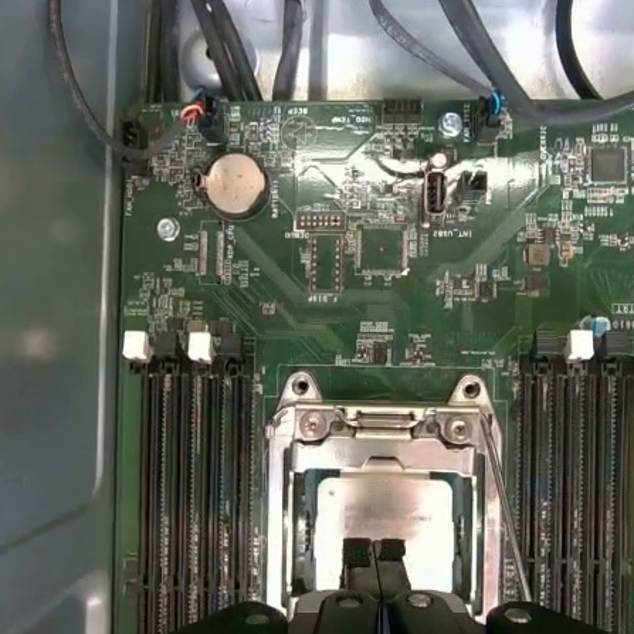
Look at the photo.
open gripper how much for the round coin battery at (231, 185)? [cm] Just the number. 2.2
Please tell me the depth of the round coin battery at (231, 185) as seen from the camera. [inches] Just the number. 7.2
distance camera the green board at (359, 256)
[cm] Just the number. 18.7
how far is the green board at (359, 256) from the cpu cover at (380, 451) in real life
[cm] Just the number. 6.4
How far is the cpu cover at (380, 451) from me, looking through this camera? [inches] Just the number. 7.0
